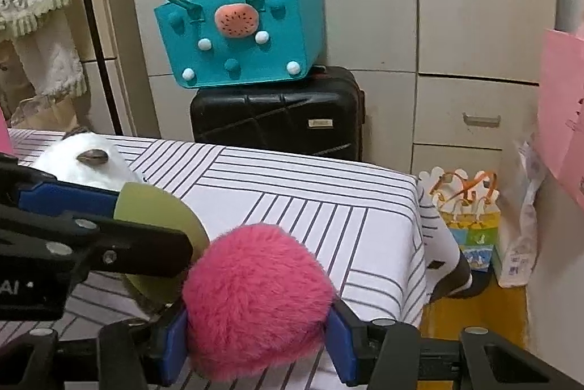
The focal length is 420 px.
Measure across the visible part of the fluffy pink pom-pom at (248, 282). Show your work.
Real span ≈ 5.1 cm
Edges: (232, 230), (275, 364)
Span in the image = √((275 - 232)² + (364 - 230)²) = 141 px
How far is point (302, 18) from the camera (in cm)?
71.9
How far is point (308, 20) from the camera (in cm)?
75.7
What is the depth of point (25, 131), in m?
0.433
